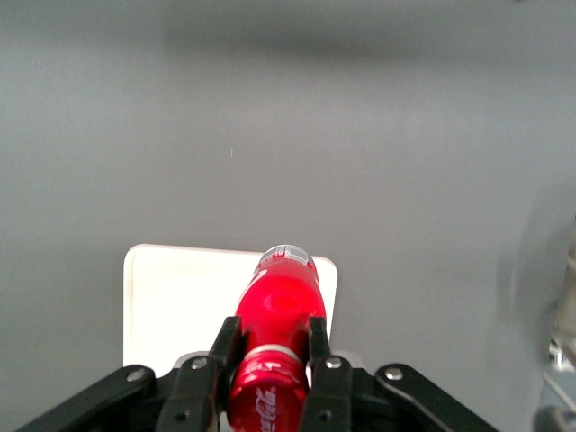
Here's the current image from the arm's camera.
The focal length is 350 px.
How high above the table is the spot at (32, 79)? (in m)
0.000 m.
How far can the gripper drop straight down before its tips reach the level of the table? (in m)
0.451 m.
